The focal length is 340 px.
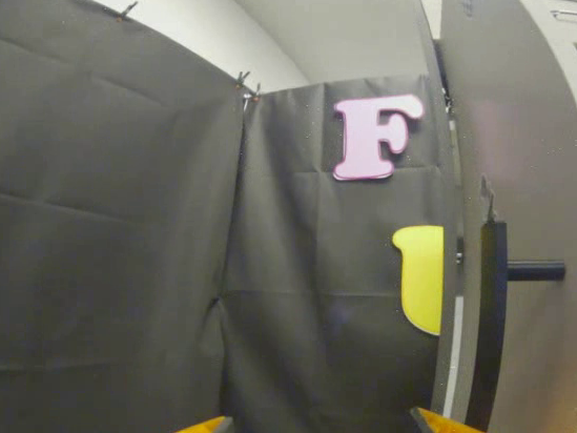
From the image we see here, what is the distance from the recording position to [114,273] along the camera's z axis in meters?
0.785

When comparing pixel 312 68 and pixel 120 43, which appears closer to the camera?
pixel 120 43

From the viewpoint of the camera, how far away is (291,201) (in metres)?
1.112

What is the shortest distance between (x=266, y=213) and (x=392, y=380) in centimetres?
72.2

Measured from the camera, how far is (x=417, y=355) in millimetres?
800

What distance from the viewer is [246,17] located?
2318 millimetres

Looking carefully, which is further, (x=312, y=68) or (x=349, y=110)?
(x=312, y=68)

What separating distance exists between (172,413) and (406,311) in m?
0.762

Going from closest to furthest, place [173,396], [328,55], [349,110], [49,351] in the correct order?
[49,351] < [173,396] < [349,110] < [328,55]

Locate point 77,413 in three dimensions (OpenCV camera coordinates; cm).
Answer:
(-53.9, 52.0, 56.4)

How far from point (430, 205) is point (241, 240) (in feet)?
2.050

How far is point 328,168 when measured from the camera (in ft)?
3.614

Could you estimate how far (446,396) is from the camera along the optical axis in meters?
0.301

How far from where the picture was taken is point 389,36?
244.6 centimetres

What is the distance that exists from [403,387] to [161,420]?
71.1cm

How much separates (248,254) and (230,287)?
0.451 feet

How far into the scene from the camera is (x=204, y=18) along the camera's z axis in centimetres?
190.2

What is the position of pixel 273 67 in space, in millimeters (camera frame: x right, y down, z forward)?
(-143, -1416, 2560)

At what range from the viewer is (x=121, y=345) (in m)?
0.742

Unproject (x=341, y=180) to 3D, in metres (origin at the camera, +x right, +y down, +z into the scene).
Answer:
(0.167, -0.135, 1.068)

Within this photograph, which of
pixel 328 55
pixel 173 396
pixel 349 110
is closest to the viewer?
pixel 173 396

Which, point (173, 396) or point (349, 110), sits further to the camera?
point (349, 110)

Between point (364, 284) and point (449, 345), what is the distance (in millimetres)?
619
